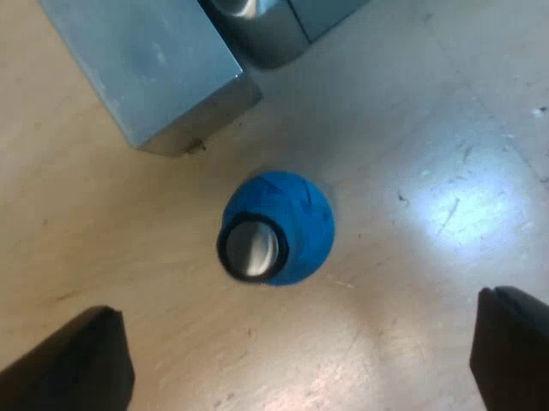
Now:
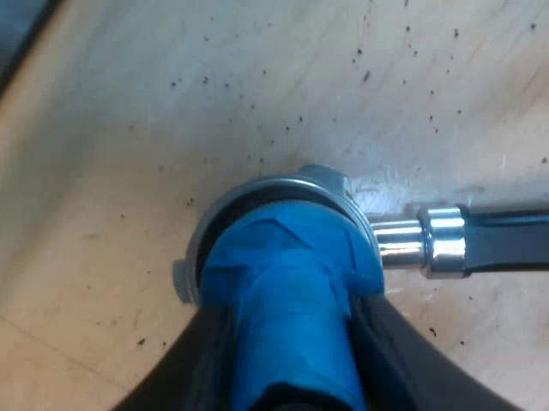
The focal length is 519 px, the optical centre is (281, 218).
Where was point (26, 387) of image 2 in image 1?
[438, 110]
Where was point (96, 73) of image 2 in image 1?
out of view
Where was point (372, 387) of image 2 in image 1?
on the gripper
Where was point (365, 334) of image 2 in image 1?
on the gripper
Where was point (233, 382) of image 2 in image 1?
on the gripper
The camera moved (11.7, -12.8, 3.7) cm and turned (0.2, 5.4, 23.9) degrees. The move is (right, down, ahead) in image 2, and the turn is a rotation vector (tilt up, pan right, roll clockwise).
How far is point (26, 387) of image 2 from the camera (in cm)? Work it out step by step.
Match in image 1: (438, 110)
Lens distortion: small
Corrected for the turn = (438, 110) rotated by (-0.2, -5.4, -23.9) degrees = (332, 71)
Disparity in y = 71 - 387 = -316 px
Pixels from centre = 71 - 218 = -147 px
Depth = (focal length * move down - pixels from centre * move ahead) / disparity = (519 * (-12.8) - (-147) * 3.7) / (-316) = (-6643.2 - (-543.9)) / (-316) = -6099.3 / (-316) = 19.3 cm
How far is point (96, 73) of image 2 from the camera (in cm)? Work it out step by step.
Match in image 1: out of view, so can't triangulate
Depth by eye ≈ 18.7 cm
